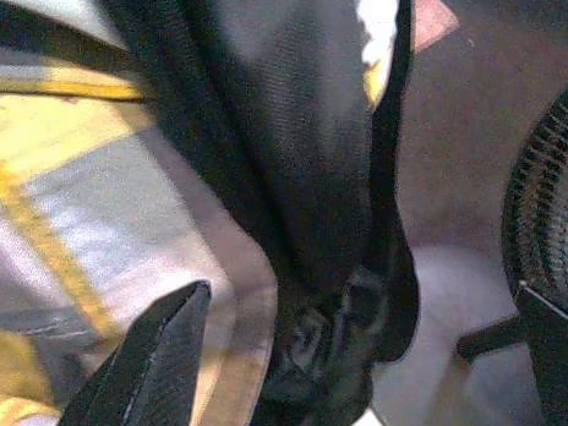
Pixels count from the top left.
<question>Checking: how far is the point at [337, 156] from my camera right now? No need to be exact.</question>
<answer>Roughly 6 in.</answer>
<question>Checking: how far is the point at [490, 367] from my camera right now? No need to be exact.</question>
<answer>Roughly 28 in.</answer>
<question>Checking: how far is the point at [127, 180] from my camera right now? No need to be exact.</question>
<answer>Roughly 6 in.</answer>
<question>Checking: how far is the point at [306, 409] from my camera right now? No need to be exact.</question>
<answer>Roughly 19 in.</answer>
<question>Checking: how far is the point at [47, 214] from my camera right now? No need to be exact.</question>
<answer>Roughly 5 in.</answer>
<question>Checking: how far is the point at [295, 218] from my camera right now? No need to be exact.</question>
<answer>Roughly 7 in.</answer>
